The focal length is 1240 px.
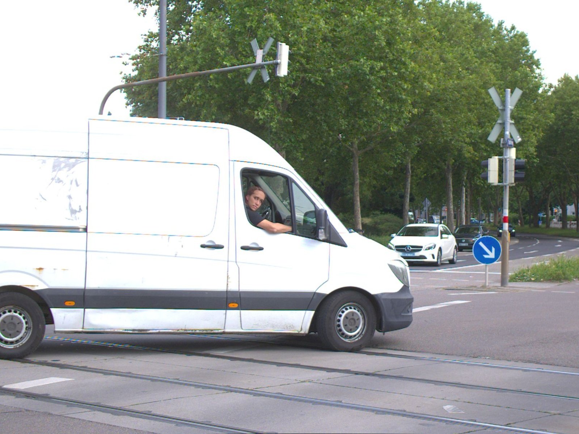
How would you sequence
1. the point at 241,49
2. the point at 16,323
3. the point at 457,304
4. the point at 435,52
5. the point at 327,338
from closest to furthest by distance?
the point at 16,323
the point at 327,338
the point at 457,304
the point at 241,49
the point at 435,52

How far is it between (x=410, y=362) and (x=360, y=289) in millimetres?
1192

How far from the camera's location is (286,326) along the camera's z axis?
44.3ft

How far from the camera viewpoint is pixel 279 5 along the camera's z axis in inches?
1735

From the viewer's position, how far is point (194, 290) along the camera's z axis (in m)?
13.2

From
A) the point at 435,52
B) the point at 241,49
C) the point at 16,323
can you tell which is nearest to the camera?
the point at 16,323

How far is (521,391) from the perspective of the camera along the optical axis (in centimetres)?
1097

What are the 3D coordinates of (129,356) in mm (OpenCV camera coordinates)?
(-1697, 1470, 13176)

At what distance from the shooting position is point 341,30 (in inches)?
2122

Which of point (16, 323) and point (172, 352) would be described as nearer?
point (16, 323)

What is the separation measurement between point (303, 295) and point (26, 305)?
2.94 metres

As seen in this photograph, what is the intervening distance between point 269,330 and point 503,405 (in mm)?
3872

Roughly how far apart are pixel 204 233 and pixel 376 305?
2112 millimetres

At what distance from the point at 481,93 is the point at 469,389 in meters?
51.4

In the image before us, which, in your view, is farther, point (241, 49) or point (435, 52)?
point (435, 52)

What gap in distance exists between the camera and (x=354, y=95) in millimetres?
51350

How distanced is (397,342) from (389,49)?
32991 millimetres

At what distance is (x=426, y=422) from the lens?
9221 mm

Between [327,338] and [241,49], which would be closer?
[327,338]

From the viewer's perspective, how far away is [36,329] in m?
12.8

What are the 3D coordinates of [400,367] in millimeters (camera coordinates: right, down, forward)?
(1110, 1501, 12456)

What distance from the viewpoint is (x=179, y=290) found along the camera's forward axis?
518 inches

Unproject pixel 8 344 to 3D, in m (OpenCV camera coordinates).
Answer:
(-2.88, 1.30, 12.76)
